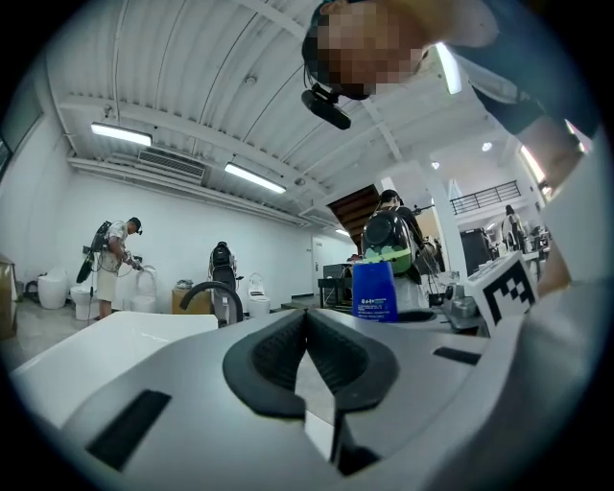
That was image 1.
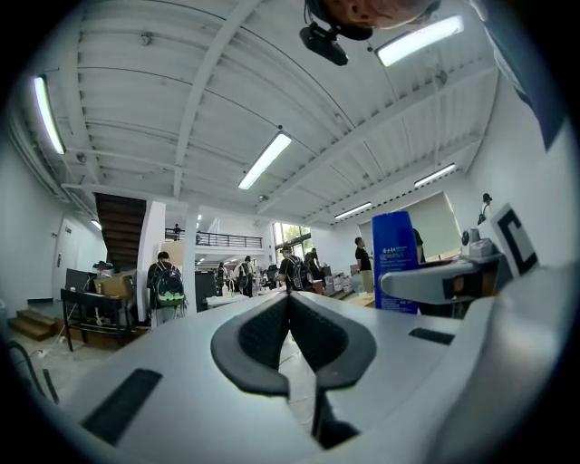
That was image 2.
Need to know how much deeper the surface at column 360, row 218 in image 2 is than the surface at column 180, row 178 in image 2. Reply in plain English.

Just about 3.00m.

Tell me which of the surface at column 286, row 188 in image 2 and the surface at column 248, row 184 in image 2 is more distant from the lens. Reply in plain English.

My answer is the surface at column 286, row 188 in image 2.

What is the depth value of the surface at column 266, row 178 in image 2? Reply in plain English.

Roughly 2.48m.

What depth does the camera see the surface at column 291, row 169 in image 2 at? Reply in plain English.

Close to 2.30m.

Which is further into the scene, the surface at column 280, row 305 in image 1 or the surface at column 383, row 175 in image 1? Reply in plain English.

It would be the surface at column 280, row 305 in image 1.

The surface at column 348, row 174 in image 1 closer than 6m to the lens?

yes

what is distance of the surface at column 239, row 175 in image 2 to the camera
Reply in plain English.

I'd say 2.27m.

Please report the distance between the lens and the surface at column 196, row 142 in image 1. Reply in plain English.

Estimated at 1.70m.

